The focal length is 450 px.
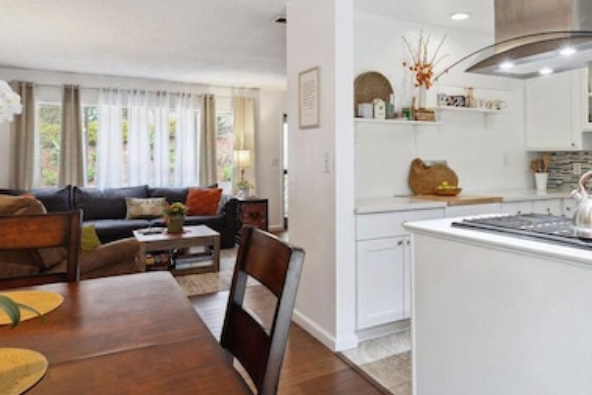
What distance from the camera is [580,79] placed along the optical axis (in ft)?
11.1

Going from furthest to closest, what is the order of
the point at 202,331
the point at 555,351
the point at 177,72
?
the point at 177,72
the point at 555,351
the point at 202,331

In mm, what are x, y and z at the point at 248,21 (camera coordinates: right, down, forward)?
(-388, -1493, 3784)

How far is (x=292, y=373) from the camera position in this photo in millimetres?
2589

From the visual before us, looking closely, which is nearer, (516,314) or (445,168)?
(516,314)

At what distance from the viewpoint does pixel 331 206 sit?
2.79m

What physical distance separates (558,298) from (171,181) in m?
6.35

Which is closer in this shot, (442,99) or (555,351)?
(555,351)

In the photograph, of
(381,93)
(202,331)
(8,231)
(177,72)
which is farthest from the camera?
(177,72)

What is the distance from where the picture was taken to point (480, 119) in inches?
149

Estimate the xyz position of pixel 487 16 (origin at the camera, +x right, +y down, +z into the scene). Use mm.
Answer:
(1516, -1428, 3296)

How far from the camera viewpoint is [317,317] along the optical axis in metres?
3.06

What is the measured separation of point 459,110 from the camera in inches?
143

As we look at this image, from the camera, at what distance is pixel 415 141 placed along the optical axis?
354 centimetres

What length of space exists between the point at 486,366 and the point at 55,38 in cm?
470

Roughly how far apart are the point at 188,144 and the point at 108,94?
1278 mm

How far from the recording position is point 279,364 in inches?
39.5

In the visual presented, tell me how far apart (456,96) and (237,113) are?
4.47 metres

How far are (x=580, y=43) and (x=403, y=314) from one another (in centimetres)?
207

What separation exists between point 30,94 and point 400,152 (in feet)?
17.1

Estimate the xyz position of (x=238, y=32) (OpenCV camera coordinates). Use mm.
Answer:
(-506, -1524, 4134)

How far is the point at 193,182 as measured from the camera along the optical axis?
720 centimetres

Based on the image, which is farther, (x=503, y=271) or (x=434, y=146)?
(x=434, y=146)
